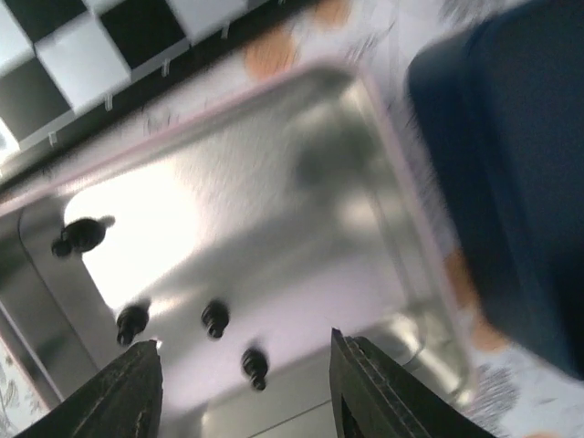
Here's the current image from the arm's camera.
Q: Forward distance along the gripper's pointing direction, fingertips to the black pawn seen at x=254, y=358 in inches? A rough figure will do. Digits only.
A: 4
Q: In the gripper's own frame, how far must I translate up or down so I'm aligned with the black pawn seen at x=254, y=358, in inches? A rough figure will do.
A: 4 down
